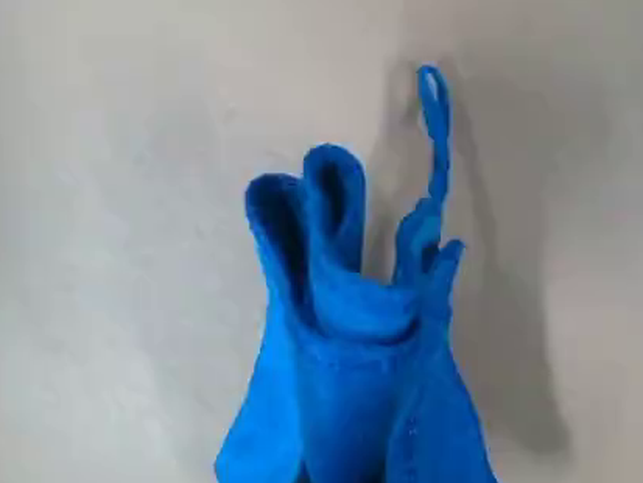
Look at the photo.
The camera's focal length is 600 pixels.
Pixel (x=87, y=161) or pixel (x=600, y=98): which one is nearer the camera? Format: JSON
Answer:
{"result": "pixel (x=600, y=98)"}
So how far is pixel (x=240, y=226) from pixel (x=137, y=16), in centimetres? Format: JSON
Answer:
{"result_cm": 8.3}
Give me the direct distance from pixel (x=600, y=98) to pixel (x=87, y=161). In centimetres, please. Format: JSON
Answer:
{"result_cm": 19.1}
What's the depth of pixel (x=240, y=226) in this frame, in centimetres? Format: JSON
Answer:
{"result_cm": 23.5}
